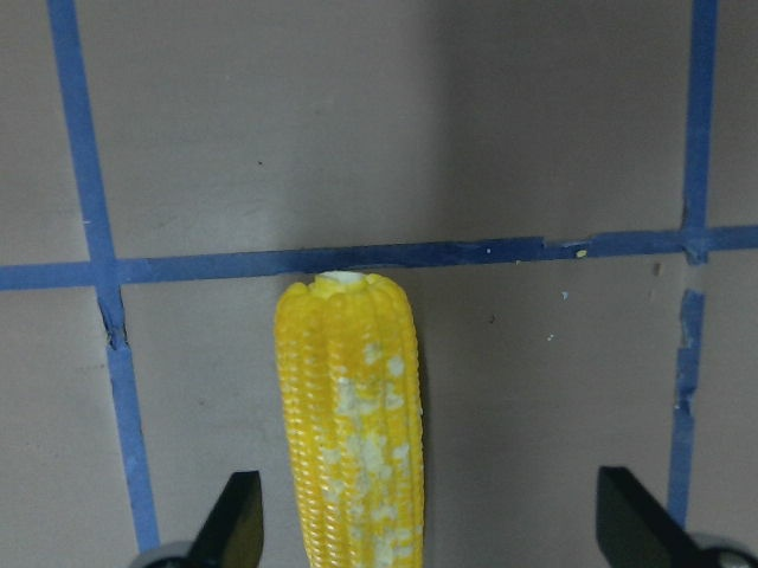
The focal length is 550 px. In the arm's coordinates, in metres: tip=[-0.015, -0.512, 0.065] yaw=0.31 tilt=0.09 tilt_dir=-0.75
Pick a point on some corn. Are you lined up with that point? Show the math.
Corn: pixel (344, 326)
Spot straight below the gripper: (414, 432)
Gap right in the picture: about -0.023 m
Gap up in the picture: about 0.041 m
Picture right, in the arm's axes = (cos(yaw), sin(yaw)) = (cos(0.31), sin(0.31)) = (0.952, 0.305)
Picture up, in the arm's axes = (-sin(yaw), cos(yaw)) = (-0.305, 0.952)
Move = gap right * picture right + gap up * picture up = -0.023 * (0.952, 0.305) + 0.041 * (-0.305, 0.952) = (-0.034, 0.032) m
New position = tip + move = (-0.015, -0.512) + (-0.034, 0.032) = (-0.049, -0.480) m
Distance to move = sqrt((-0.034)^2 + 0.032^2) = 0.047 m
Lined up (within 0.02 m)? 0.047 >= 0.02, so no
